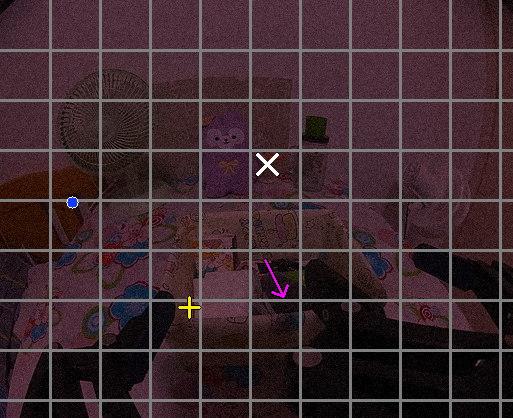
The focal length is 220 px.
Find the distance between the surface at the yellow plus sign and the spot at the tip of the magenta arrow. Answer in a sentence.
I get 9.9 centimeters.
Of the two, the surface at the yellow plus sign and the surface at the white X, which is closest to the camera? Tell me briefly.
Closer: the surface at the yellow plus sign
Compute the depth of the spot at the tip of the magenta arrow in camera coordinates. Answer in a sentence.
It's 18.9 centimeters away.
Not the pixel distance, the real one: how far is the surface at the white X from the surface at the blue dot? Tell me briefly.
~62.8 centimeters
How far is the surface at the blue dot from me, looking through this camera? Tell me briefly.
Roughly 55.0 centimeters from the viewpoint.
